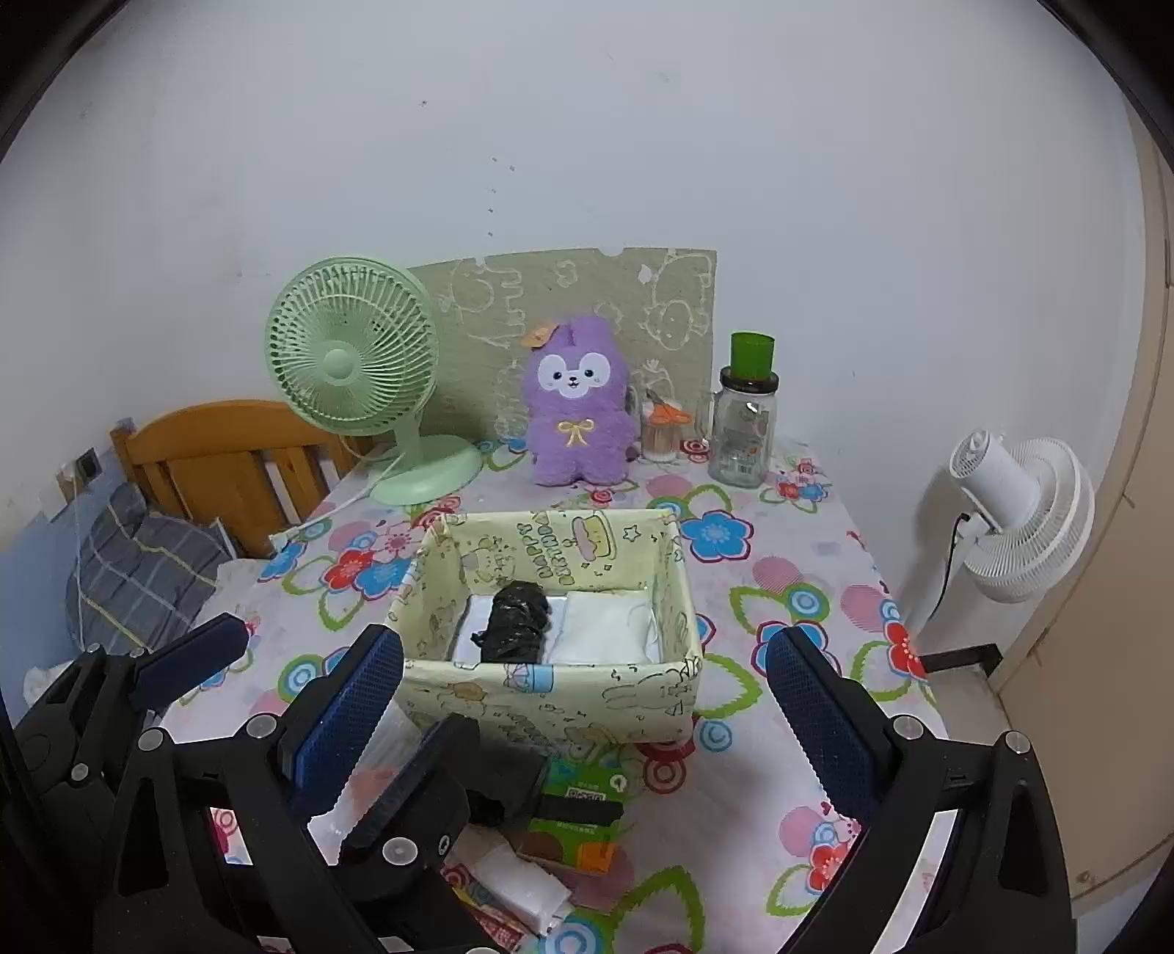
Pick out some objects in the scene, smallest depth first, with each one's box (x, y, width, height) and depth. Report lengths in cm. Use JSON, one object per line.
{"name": "green snack packet", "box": [517, 759, 111, 116], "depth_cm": 21.7}
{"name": "green desk fan", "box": [265, 258, 216, 248], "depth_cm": 40.3}
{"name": "glass jar", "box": [698, 366, 81, 123], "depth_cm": 50.9}
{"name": "purple plush toy", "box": [522, 315, 116, 171], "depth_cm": 54.3}

